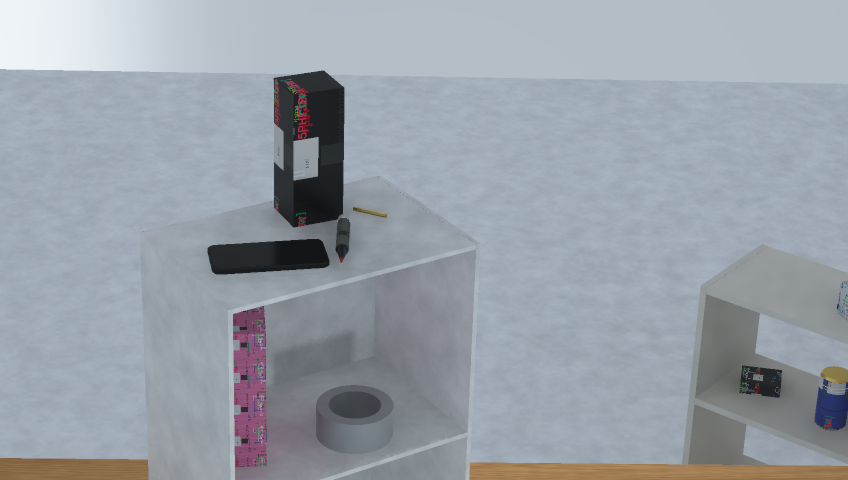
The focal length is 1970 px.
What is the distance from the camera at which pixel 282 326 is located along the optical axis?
2934 mm

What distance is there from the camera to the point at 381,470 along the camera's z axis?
10.234 ft

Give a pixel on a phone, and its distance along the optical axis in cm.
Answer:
(267, 256), 266.0 cm

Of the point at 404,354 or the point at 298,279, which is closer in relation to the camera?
the point at 298,279

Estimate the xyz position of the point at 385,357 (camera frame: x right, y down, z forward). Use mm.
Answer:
(-59, 180, 3026)

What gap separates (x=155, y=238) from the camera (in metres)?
2.717

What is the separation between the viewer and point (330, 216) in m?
2.780

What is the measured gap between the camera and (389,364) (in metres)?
3.020

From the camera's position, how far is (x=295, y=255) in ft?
8.744

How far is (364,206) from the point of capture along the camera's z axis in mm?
2830

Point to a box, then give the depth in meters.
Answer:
(308, 148), 2.717 meters

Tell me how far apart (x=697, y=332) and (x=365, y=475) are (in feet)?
4.091

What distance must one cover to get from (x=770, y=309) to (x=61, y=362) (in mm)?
2178

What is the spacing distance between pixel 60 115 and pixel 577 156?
1820 millimetres

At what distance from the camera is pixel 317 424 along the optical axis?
282.6 centimetres

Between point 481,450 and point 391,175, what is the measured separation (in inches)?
67.37

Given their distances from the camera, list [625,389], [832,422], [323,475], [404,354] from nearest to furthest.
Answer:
[323,475] → [404,354] → [832,422] → [625,389]

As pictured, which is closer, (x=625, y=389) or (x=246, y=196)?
(x=625, y=389)

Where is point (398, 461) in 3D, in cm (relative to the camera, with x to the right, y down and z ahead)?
(-4.0, 34.4, 306.4)
